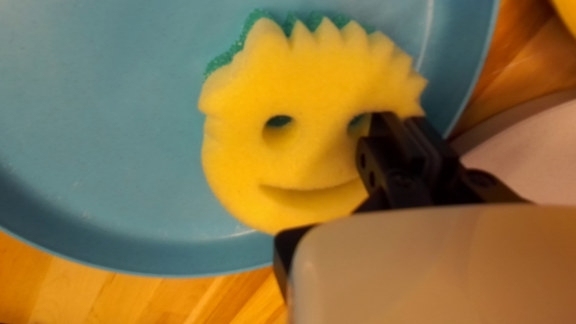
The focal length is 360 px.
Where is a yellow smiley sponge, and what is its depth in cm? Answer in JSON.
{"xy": [301, 76], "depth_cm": 13.5}
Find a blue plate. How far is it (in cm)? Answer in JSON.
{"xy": [78, 42], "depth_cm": 15.3}
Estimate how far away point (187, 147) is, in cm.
18.8
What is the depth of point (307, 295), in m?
0.066
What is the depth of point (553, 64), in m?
0.193
